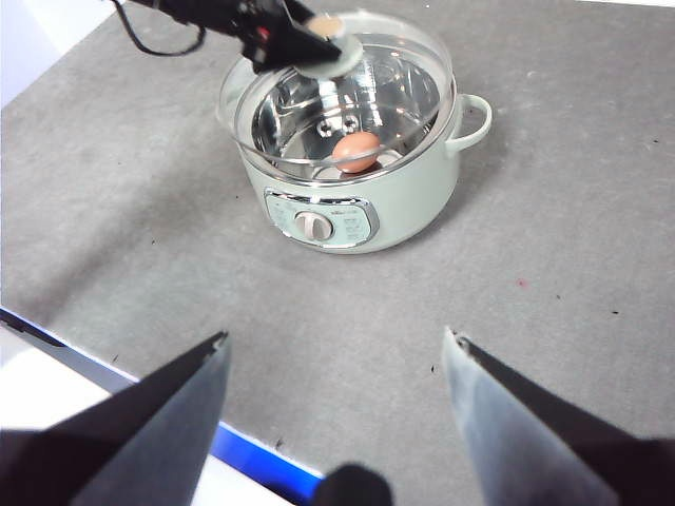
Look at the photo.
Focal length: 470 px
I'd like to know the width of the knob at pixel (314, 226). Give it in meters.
0.039 meters

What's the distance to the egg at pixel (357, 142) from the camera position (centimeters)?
53.9 centimeters

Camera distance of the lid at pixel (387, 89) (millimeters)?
552 millimeters

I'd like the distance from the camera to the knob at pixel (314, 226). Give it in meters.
0.474 meters

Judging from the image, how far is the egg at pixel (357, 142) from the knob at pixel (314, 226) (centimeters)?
12.5 centimeters

